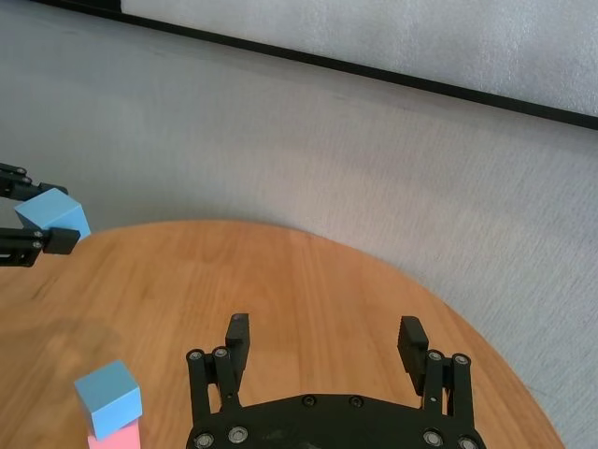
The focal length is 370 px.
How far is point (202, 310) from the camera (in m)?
0.395
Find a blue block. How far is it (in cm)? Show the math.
Pixel: (108, 392)
Edge pixels: (96, 370), (123, 425)
Apparent size = √((123 - 96)² + (425 - 370)²) = 61 px
True size ≈ 4.1 cm
Distance = focal length · true size / apparent size = 370 · 4.1 / 61 = 24.9 cm
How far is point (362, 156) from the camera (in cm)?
49.3
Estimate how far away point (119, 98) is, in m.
0.629
